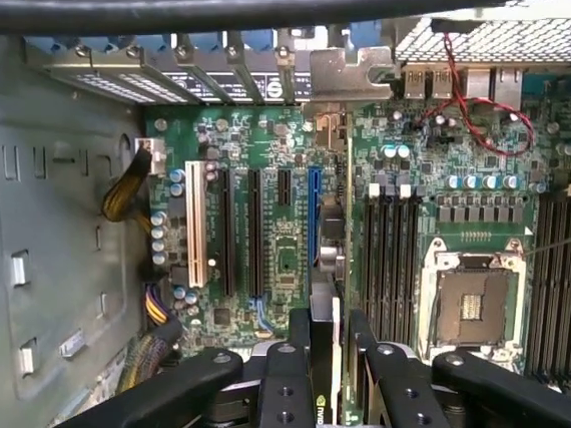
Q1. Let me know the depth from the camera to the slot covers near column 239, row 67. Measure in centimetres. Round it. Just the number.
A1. 17

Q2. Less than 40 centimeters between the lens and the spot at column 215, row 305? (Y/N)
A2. Y

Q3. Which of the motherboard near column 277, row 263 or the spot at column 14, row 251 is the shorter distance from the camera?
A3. spot at column 14, row 251

